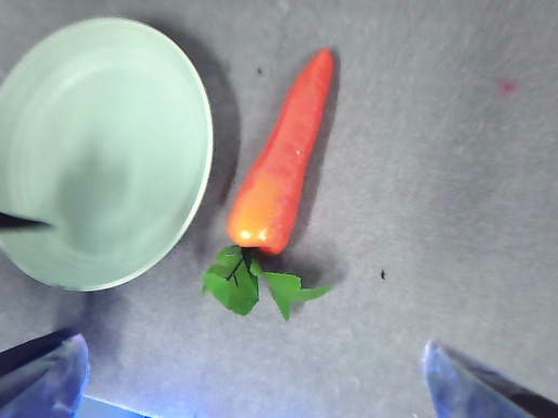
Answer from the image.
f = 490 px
Q: If I'm the end effector, what's the offset to the stubby orange-red toy carrot @ (279, 163) from my fingertips? Tell me briefly.
A: Head 13 mm to the right, 17 mm up and 195 mm forward.
